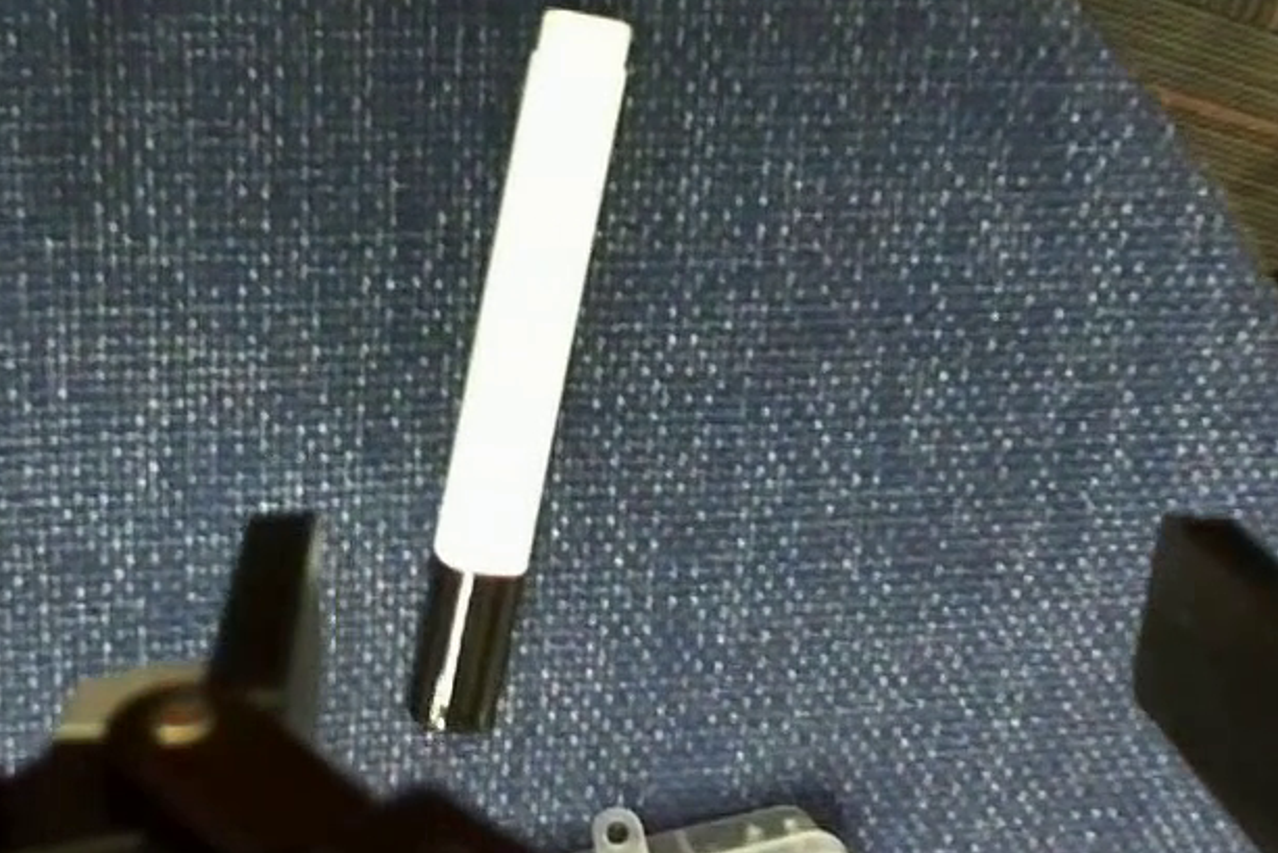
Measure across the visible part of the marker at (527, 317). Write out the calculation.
Real size ~ 13.5 cm
Opposite edges: (445, 730), (587, 16)
Apparent size = sqrt((587 - 445)**2 + (730 - 16)**2) = 728 px
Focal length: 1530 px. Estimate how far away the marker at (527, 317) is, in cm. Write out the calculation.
Depth = focal length * real size / apparent size = 1530 * 13.5 / 728 = 28.4 cm
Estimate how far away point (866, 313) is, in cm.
29.8
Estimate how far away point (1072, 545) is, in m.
0.320
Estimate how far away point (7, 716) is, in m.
0.298
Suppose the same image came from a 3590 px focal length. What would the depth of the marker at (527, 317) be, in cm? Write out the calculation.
Depth = focal length * real size / apparent size = 3590 * 13.5 / 728 = 66.6 cm
